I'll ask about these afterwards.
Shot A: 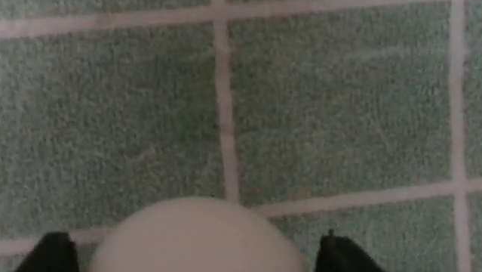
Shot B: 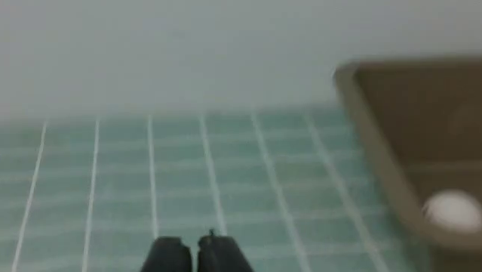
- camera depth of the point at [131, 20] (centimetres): 58.0
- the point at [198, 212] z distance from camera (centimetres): 49.7
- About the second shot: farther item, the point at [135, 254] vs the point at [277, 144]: point at [277, 144]
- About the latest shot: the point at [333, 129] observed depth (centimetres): 60.8
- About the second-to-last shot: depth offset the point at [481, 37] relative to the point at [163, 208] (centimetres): 3.9
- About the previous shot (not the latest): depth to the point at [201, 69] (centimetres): 13.1
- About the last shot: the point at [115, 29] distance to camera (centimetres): 58.3
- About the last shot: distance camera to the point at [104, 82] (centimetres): 61.0
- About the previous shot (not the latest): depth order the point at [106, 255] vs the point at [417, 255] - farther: point at [417, 255]
